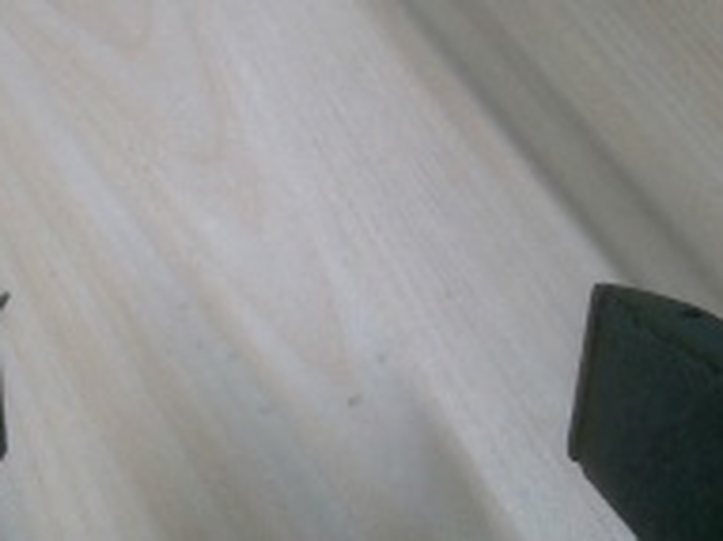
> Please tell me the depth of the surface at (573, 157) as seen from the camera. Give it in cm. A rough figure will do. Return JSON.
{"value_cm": 16}
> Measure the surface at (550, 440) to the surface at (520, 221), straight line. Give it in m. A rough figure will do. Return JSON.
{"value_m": 0.04}
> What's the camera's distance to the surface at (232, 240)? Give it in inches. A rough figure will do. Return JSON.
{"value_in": 6}
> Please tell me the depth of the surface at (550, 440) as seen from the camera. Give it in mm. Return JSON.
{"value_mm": 139}
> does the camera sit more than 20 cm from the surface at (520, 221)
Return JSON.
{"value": false}
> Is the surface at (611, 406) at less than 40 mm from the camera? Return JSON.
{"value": false}
